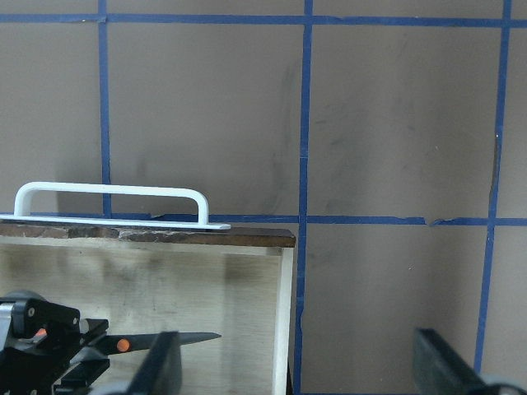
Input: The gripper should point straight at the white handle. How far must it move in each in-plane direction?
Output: 22.1 cm to the left, 4.4 cm up.
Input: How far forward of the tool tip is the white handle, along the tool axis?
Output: 17.6 cm.
